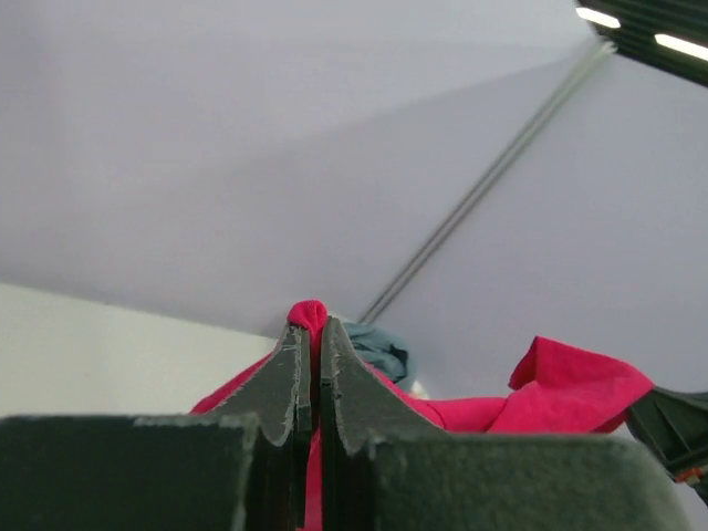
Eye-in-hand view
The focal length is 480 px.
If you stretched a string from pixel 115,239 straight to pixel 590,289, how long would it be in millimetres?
~867mm.

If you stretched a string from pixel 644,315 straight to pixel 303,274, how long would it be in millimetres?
~652mm.

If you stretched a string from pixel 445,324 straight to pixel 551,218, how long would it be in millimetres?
~320mm.

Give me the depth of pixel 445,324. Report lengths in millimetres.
~1109mm.

